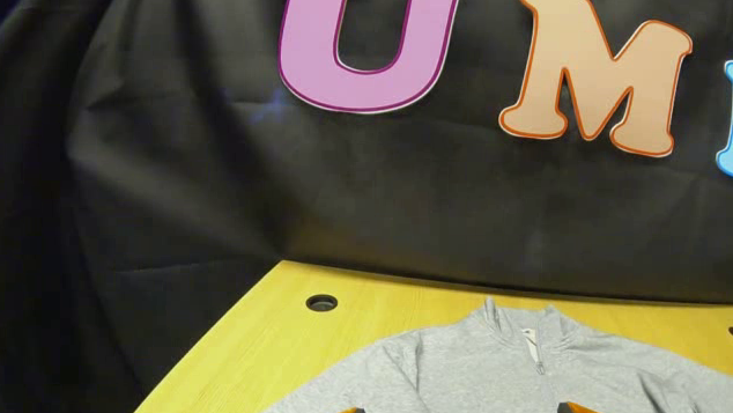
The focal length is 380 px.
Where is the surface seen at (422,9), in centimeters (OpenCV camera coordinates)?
(5.9, -33.3, 47.6)

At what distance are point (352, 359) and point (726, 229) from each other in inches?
28.67

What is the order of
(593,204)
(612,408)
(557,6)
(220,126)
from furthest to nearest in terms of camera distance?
(220,126) > (593,204) > (557,6) > (612,408)

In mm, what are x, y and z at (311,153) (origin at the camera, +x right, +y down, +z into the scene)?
(-92, -99, 598)

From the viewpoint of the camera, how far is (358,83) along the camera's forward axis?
53.8 cm

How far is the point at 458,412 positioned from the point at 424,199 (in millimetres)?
366

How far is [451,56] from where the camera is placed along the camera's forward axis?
49.6cm

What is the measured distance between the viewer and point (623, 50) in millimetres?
431

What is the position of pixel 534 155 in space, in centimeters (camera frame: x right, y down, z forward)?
(25.2, -9.5, 52.2)

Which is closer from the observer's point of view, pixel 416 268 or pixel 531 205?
pixel 531 205

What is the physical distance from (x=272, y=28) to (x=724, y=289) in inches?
41.11

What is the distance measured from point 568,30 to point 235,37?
528mm

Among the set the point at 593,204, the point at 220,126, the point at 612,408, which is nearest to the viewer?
the point at 612,408

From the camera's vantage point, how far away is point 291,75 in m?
0.555

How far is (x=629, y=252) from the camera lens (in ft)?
1.734

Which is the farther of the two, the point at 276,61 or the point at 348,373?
the point at 276,61

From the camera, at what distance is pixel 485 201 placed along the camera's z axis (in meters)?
0.565

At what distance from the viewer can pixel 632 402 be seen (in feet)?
0.989

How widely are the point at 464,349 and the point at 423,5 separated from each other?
1.837ft

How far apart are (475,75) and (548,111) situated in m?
0.126

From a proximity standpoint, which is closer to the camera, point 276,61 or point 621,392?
point 621,392

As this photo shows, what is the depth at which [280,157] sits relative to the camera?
611mm

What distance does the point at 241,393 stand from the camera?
36.0 cm
